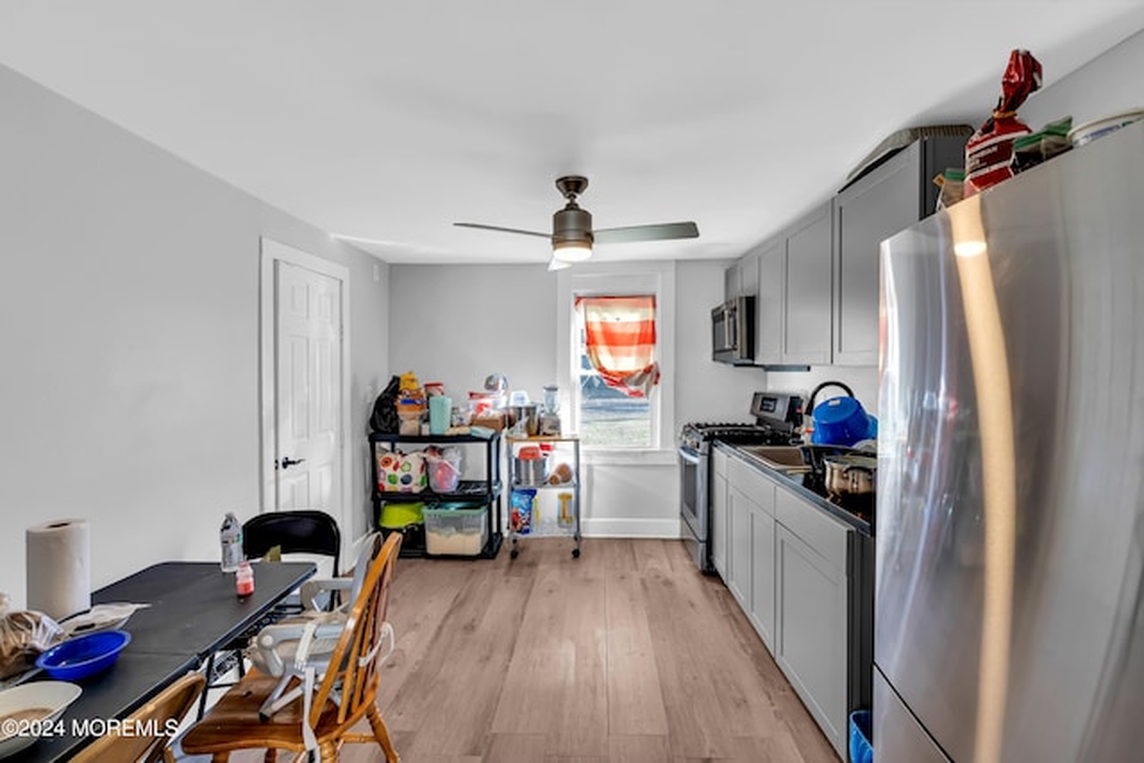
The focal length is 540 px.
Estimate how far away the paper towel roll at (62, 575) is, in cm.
147.6
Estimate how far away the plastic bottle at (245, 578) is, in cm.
176.9
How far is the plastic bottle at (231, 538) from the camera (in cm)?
193.8
